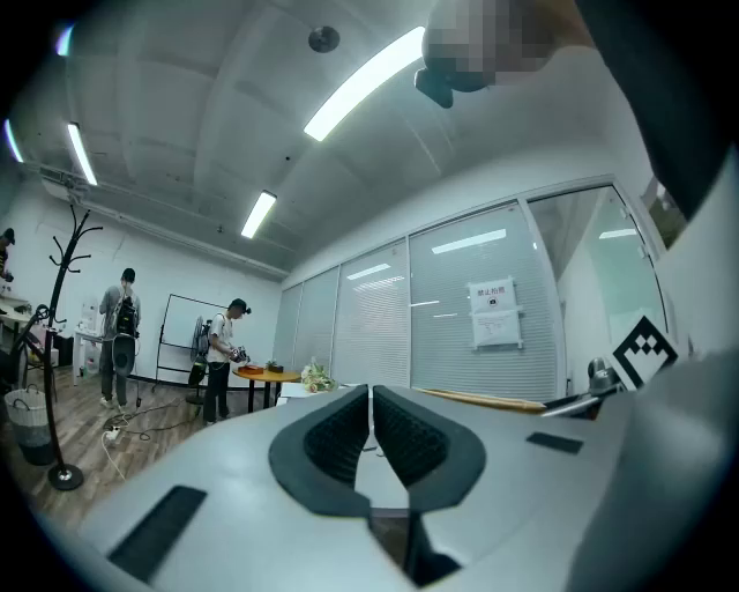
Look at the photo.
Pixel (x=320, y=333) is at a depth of 249.2 centimetres.
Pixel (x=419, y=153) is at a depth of 185.2 centimetres.
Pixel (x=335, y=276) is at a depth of 252.8 centimetres.
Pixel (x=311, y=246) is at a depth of 340.2 centimetres.
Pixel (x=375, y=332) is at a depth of 177.0 centimetres.
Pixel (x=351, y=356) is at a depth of 195.2 centimetres.
